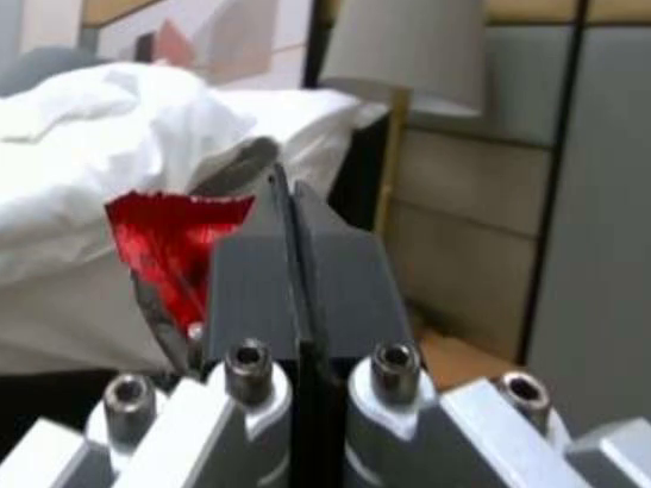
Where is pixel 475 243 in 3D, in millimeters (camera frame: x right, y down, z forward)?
(290, -1, 1202)

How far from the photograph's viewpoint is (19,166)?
79.6 cm

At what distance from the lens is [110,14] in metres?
2.361

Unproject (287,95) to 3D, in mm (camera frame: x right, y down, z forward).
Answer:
(-95, -262, 1365)

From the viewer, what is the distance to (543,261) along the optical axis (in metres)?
1.113

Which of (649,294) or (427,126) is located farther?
(427,126)

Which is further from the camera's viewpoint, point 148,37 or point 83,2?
point 83,2

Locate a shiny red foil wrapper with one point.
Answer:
(173, 238)

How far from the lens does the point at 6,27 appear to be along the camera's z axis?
3.109 meters

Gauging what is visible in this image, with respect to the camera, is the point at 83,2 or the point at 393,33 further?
the point at 83,2

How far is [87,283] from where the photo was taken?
33.89 inches

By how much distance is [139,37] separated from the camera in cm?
203.8

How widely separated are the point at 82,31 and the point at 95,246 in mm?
1955

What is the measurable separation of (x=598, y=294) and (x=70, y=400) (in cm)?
89.3

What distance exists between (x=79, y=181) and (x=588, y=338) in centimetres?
87.1

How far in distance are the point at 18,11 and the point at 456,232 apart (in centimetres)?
297.9

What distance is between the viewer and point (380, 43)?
0.988 metres

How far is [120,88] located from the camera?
1061 mm
